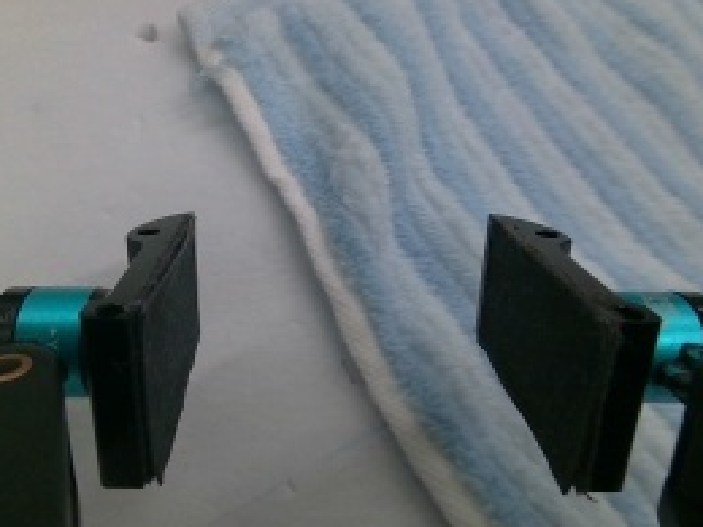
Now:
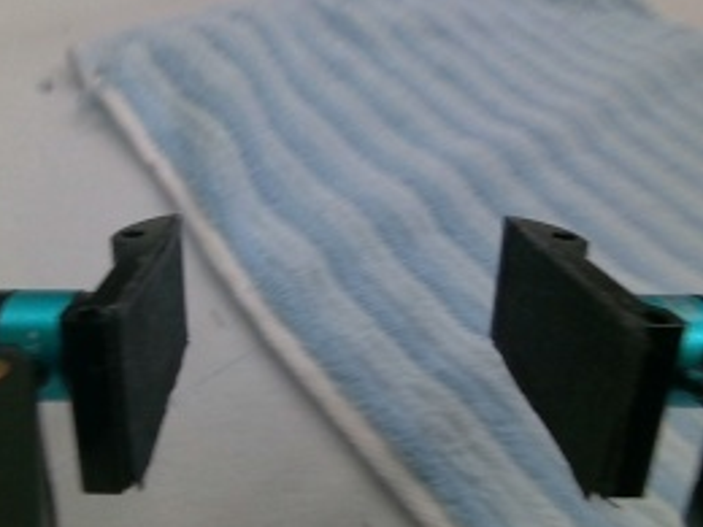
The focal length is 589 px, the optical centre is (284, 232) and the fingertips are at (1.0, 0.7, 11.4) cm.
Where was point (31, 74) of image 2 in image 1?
[132, 16]
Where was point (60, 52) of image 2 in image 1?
[171, 8]
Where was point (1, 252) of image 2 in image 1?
[88, 253]
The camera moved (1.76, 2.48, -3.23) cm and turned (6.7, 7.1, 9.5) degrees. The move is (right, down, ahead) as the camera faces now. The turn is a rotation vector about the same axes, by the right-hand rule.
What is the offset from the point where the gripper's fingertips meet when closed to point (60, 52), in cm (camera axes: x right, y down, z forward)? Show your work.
Same point in image 1: (171, 8)
Lens distortion: small
Corrected for the turn = (171, 8) rotated by (-6.7, -7.1, -9.5) degrees = (68, 105)
Disparity in y = 105 − 52 = 53 px
Pixels from centre = 105 − 232 = -127 px
Depth = (focal length × move down − pixels from centre × move ahead) / disparity = (589 × 2.48 − (-127) × (-3.23)) / 53 = (1460.72 − 410.21) / 53 = 1050.51 / 53 = 19.8 cm
Right of the camera = (x − centre x) × depth / focal length = (60 − 284) × 19.8 / 589 = -7.5 cm
Down from the camera = (y − centre y) × depth / focal length = (52 − 232) × 19.8 / 589 = -6.1 cm
Offset = (right, down, depth) − fingertips = (-7.5, -6.1, 19.8) − (1.0, 0.7, 11.4) = (-8.5, -6.8, 8.4) cm
Between the fingers? no
